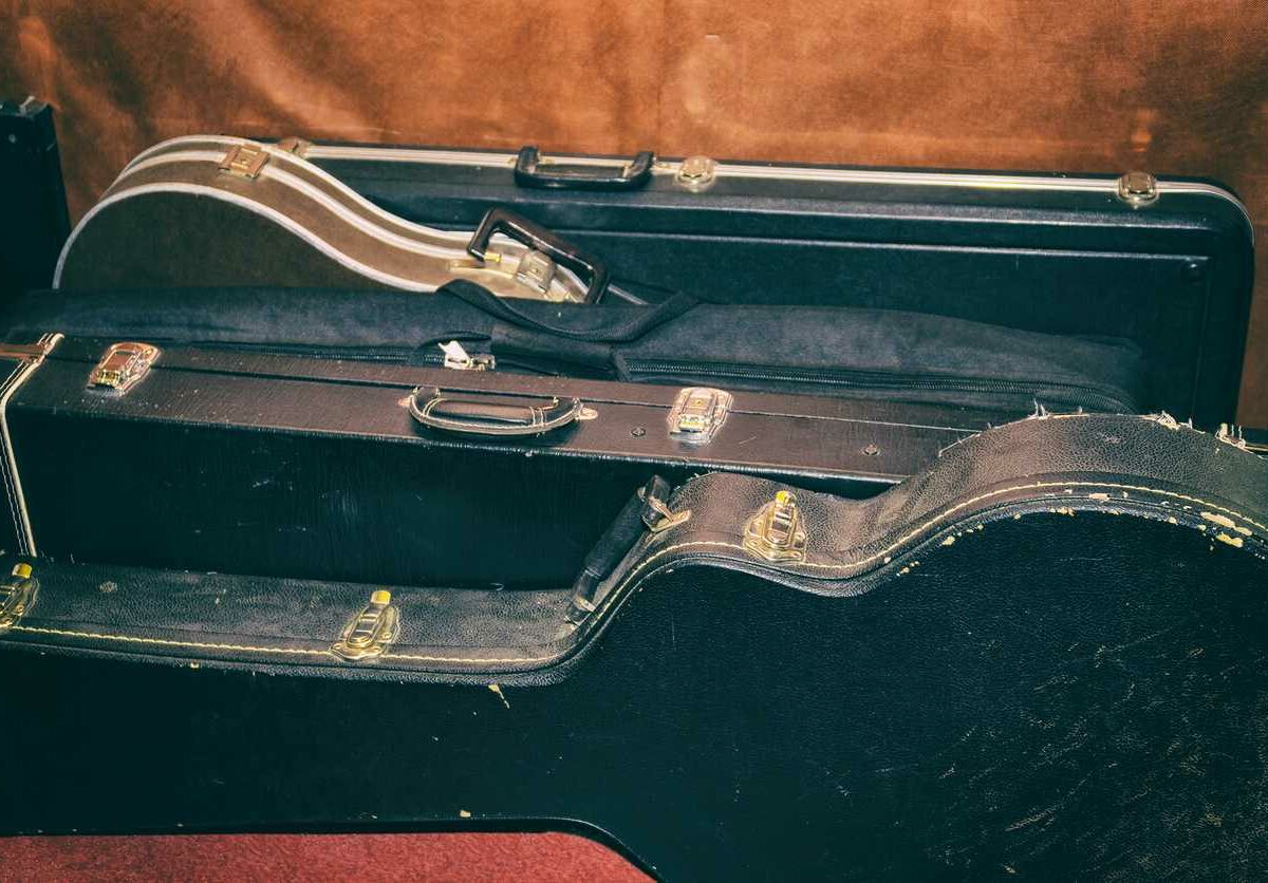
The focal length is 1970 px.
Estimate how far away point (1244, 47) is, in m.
1.83
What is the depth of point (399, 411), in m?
1.50
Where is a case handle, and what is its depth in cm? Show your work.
Location: (493, 413)
Edges: (410, 410), (591, 416)
Apparent span = sqrt((591 - 410)^2 + (416 - 410)^2) = 181 px
Real span: about 13.5 cm
Distance = focal length * real span / apparent span = 1970 * 13.5 / 181 = 146.9 cm
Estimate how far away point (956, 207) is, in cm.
172.7
